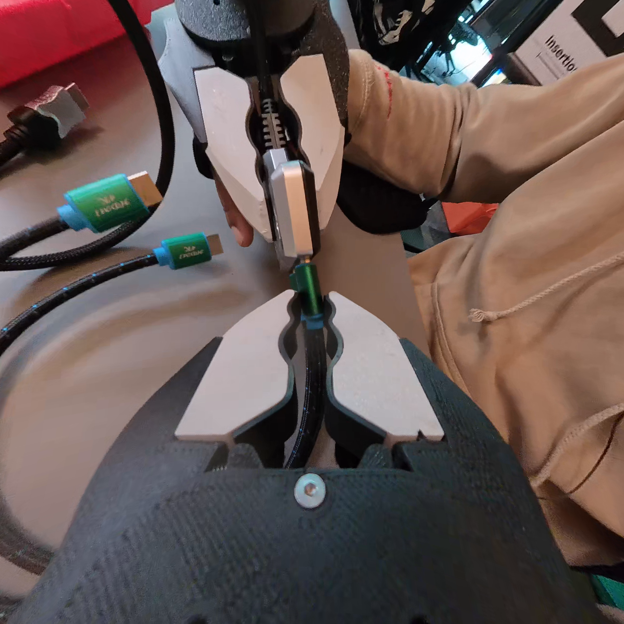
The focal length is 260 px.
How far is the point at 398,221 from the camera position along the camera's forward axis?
0.329 metres

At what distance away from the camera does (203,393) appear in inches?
2.88

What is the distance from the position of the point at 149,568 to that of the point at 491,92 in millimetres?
445

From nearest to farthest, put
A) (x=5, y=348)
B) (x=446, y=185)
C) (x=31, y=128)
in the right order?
(x=5, y=348)
(x=31, y=128)
(x=446, y=185)

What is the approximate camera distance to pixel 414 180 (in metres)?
0.339

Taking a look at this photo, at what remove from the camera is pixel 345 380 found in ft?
0.256

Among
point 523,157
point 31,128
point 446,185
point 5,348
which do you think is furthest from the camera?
point 446,185

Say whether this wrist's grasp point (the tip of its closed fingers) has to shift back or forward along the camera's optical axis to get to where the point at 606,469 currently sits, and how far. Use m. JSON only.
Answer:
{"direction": "forward", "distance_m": 0.065}

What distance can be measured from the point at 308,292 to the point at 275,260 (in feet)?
0.372

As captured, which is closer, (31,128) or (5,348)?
(5,348)

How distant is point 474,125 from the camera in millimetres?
299

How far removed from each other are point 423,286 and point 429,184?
13.9cm

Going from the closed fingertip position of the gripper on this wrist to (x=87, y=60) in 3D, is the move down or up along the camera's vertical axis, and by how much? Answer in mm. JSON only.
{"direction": "up", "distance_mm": 199}

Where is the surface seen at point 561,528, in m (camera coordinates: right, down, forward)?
(0.229, 0.199, 0.240)

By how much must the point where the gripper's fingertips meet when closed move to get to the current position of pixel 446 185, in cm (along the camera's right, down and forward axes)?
(18.3, -16.3, 21.2)

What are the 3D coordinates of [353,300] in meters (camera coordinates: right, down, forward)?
(0.041, -0.012, 0.261)

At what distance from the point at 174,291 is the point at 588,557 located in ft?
1.393

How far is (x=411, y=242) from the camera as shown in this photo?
0.445 meters

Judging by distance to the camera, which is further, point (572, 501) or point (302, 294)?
point (572, 501)

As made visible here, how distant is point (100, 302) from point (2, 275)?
45mm

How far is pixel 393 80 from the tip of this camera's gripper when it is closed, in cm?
27.9

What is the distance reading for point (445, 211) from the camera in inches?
81.91

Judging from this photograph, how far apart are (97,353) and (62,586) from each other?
0.136 metres

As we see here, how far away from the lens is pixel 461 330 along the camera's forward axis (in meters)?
0.276

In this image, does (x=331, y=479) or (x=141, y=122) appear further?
(x=141, y=122)

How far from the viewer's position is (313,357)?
0.438 ft

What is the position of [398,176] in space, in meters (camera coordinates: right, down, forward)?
(0.110, -0.171, 0.330)
